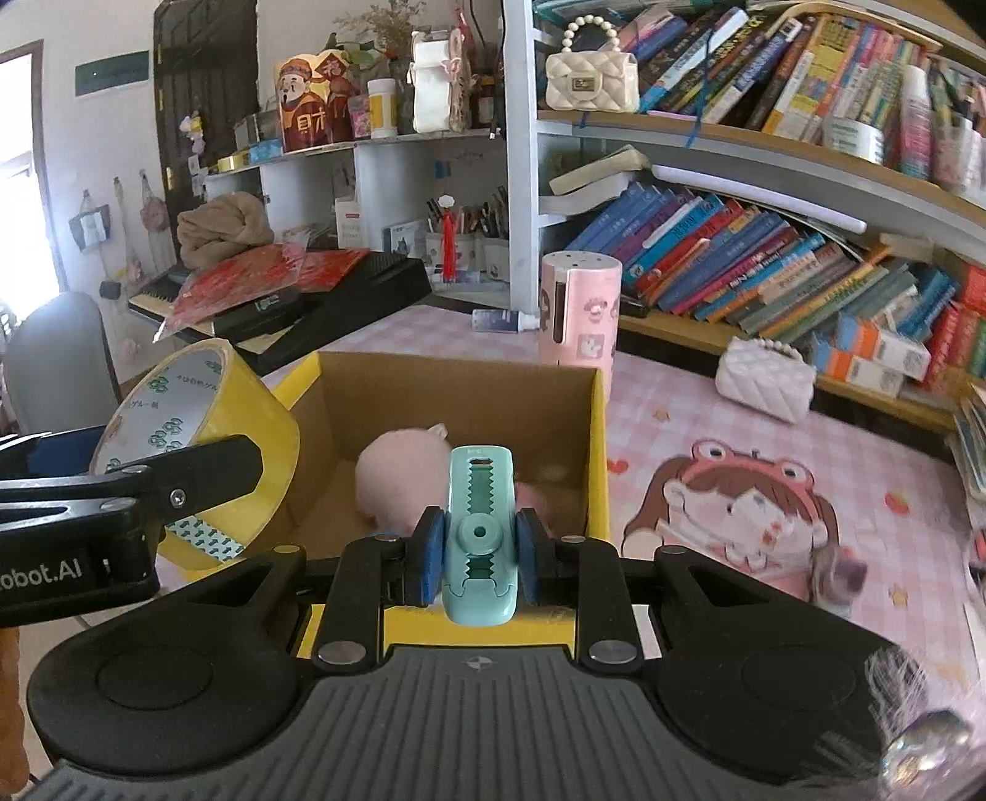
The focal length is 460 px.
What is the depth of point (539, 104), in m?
0.55
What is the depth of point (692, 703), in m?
0.04
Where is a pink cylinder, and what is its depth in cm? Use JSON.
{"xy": [580, 284], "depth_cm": 41.1}
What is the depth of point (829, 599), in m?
0.24
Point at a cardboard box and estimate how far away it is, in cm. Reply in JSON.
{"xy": [546, 413], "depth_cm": 35.7}
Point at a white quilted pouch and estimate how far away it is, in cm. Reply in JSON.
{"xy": [761, 374], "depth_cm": 45.3}
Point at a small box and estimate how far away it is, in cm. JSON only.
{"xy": [857, 337], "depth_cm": 43.0}
